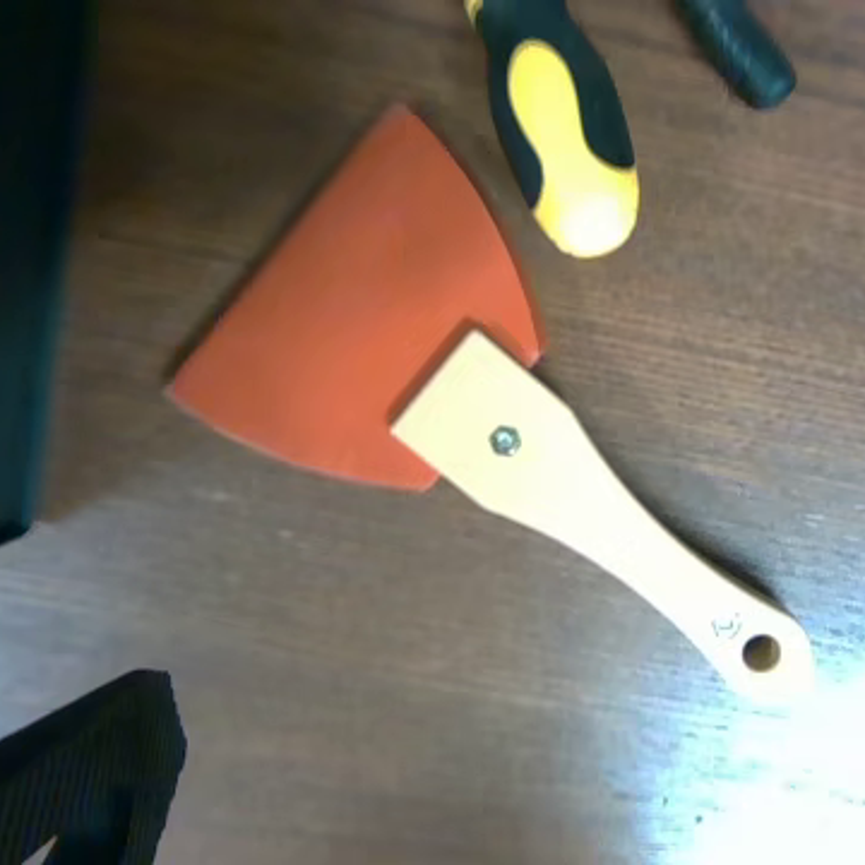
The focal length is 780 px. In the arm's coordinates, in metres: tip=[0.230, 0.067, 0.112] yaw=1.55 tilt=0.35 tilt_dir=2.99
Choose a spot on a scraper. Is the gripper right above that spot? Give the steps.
Scraper: pixel (354, 371)
Going straight down, the gripper lands at: (535, 531)
Error right in the image: about -0.046 m
Error up in the image: about 0.040 m
Image right, in the arm's axes = (cos(yaw), sin(yaw)) = (cos(1.55), sin(1.55)) = (0.021, 1.000)
Image up, in the arm's axes = (-sin(yaw), cos(yaw)) = (-1.000, 0.021)
Move = error right * image right + error up * image up = -0.046 * (0.021, 1.000) + 0.040 * (-1.000, 0.021) = (-0.041, -0.045) m
Target = tip + move = (0.230, 0.067) + (-0.041, -0.045) = (0.189, 0.022) m
Distance to move = sqrt((-0.041)^2 + (-0.045)^2) = 0.061 m
Lined up (within 0.02 m)? 0.061 >= 0.02, so no
